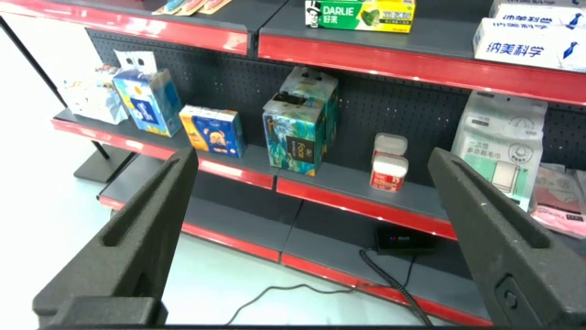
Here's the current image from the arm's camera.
which is nearer, the spot at pixel <28, 182> or the spot at pixel <353, 229> The spot at pixel <353, 229> is closer to the camera.
Please report the distance between the lens and the spot at pixel <363, 243>. Roughly 41.0 in.
Along the viewing direction, how far away is the spot at pixel <551, 19>? It's roughly 16.4 in from the lens.
What distance separates the spot at pixel <256, 216> from the camera? 43.6 in.
Please tell me the depth of the spot at pixel <562, 207> as seen from the camera. Depth: 27.3 in.
